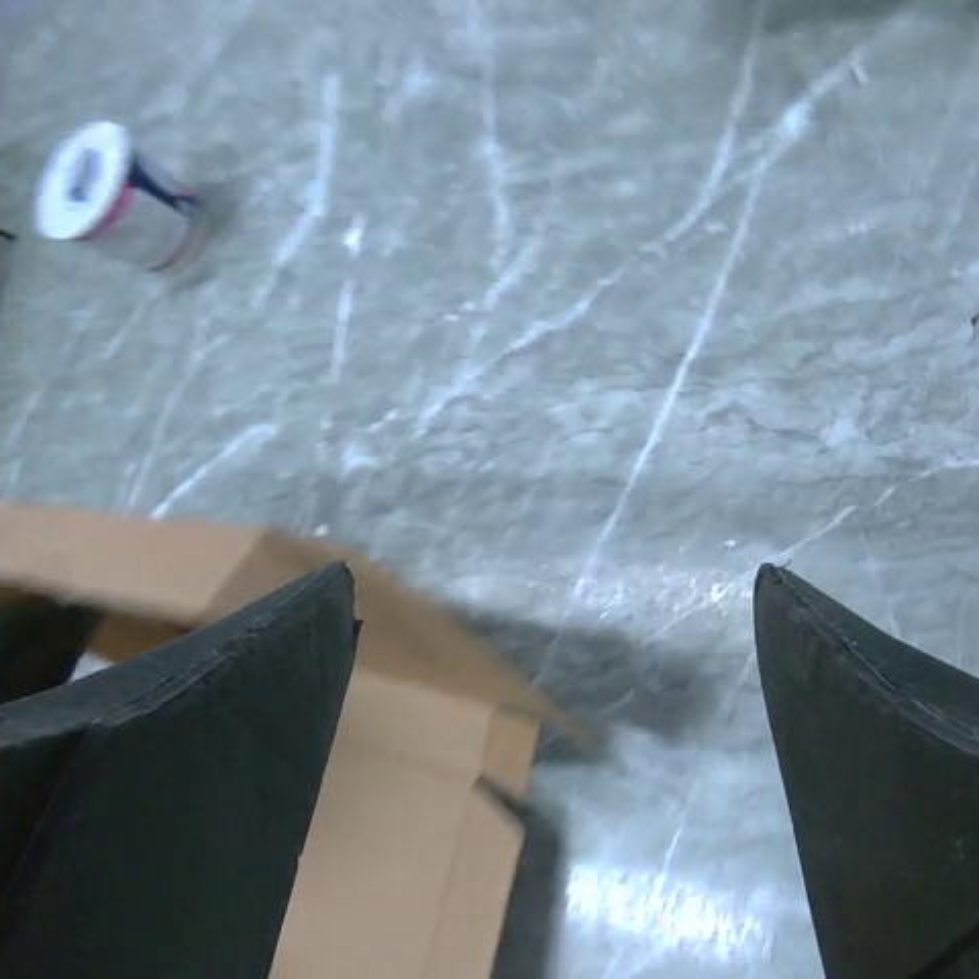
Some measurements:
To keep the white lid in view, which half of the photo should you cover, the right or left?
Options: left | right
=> right
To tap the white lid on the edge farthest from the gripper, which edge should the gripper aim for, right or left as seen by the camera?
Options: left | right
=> left
